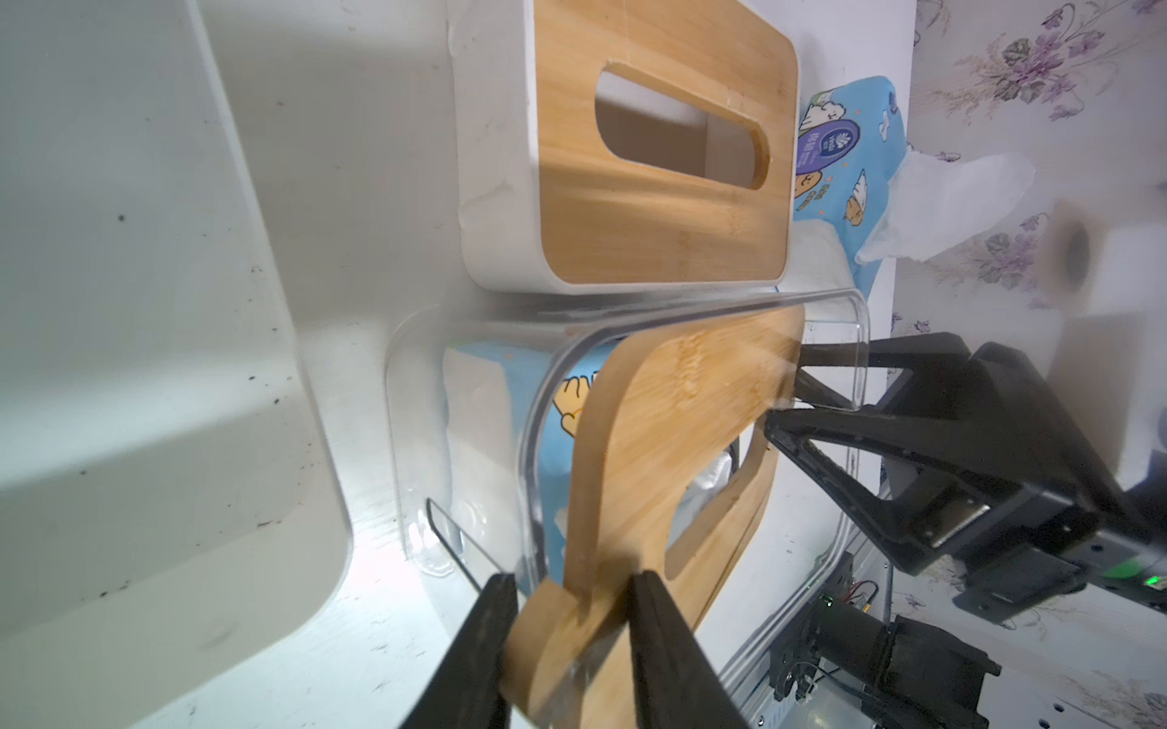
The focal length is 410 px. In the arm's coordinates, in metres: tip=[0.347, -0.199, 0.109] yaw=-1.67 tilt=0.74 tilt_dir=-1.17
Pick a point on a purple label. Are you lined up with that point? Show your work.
Purple label: pixel (824, 143)
Spot straight below the gripper: (576, 590)
Gap right in the picture ≈ 0.284 m
Gap up in the picture ≈ 0.167 m
Picture right, in the arm's axes = (cos(yaw), sin(yaw)) = (cos(-1.67), sin(-1.67)) = (-0.099, -0.995)
Picture up, in the arm's axes = (-sin(yaw), cos(yaw)) = (0.995, -0.099)
Move = gap right × picture right + gap up × picture up = 0.284 × (-0.099, -0.995) + 0.167 × (0.995, -0.099) = (0.138, -0.299) m
Target = tip + move = (0.347, -0.199) + (0.138, -0.299) = (0.485, -0.498) m
Distance to move = √(0.138² + (-0.299)²) = 0.329 m
Lined up (within 0.02 m)? 0.329 ≥ 0.02, so no
